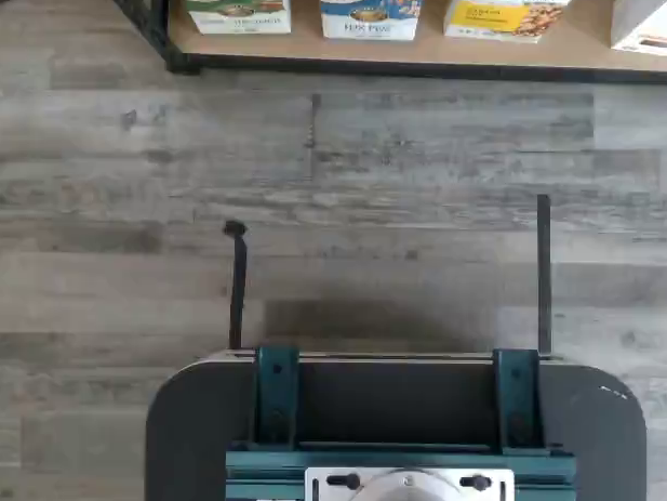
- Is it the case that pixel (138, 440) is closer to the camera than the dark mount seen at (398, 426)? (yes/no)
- No.
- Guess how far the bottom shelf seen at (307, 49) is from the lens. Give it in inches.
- 36.3 inches.
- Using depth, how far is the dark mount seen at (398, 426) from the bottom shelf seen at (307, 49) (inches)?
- 21.3 inches.
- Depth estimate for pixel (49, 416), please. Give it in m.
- 0.999 metres.
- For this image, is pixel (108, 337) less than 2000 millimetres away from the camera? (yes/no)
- Yes.
